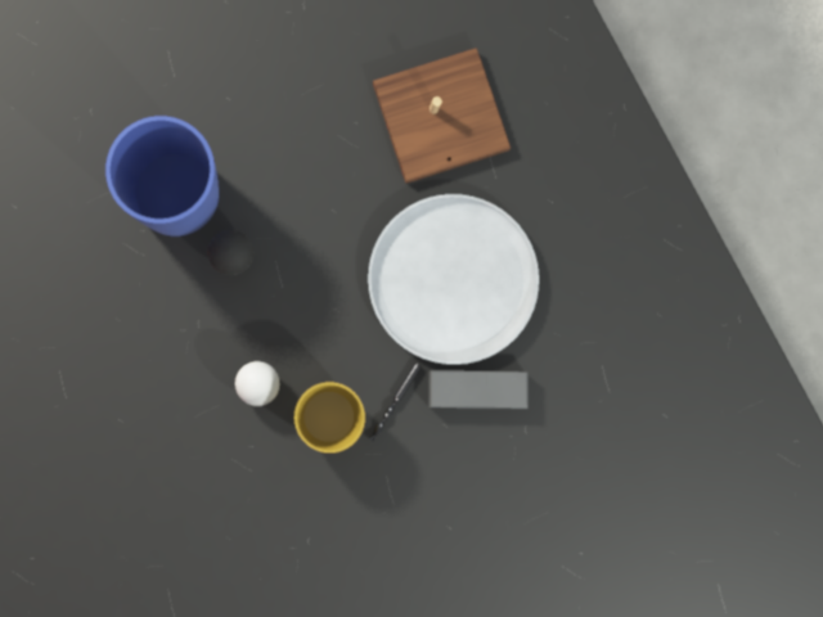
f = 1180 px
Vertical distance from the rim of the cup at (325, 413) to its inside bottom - 4.3 centimetres
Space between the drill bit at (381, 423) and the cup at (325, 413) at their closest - 1.6 centimetres
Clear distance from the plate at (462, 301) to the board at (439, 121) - 2.0 centimetres
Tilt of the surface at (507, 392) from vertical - 90 deg
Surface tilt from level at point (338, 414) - 0 deg
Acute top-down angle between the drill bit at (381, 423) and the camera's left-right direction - 58 deg
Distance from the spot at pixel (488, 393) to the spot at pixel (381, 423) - 9.6 centimetres
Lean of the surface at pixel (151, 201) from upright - 90 deg
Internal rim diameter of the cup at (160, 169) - 8.0 centimetres
